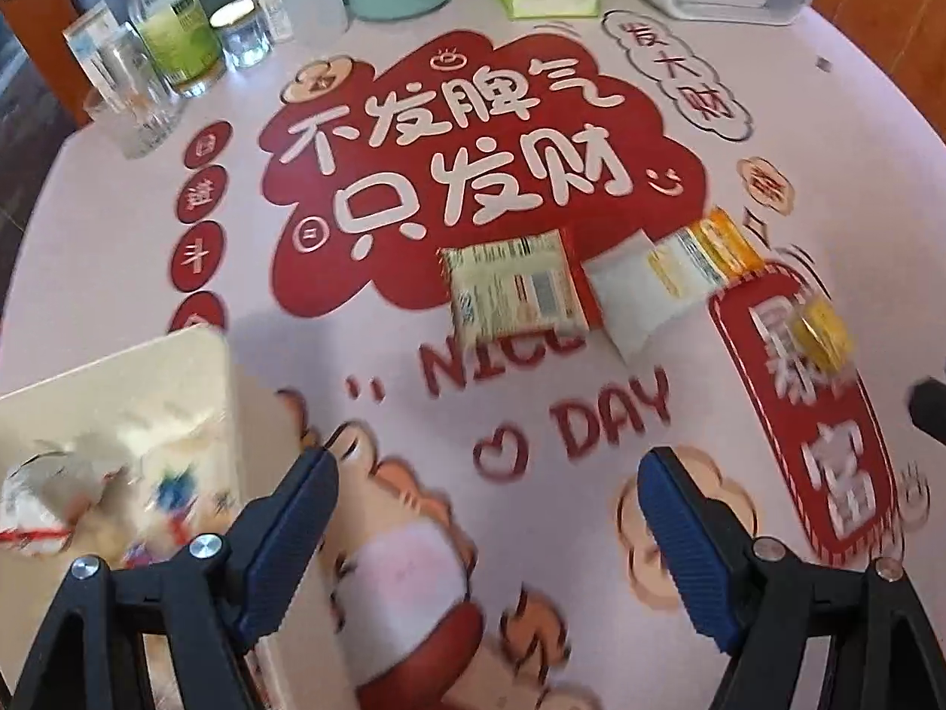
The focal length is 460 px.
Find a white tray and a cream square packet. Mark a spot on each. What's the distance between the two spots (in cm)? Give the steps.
White tray: pixel (108, 379), depth: about 18.5 cm
Cream square packet: pixel (511, 289), depth: about 25.6 cm
Offset across the image: about 21.9 cm
Depth offset = 25.6 - 18.5 = 7.1 cm
Total distance = sqrt(offset across the image^2 + depth offset^2) = sqrt(21.9^2 + 7.1^2) = 23.0 cm
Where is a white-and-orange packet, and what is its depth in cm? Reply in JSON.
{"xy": [680, 267], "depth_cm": 25.3}
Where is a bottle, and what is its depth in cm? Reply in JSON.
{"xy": [172, 24], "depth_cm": 30.5}
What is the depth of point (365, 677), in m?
0.188
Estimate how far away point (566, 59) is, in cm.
36.5
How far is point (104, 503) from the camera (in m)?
0.209
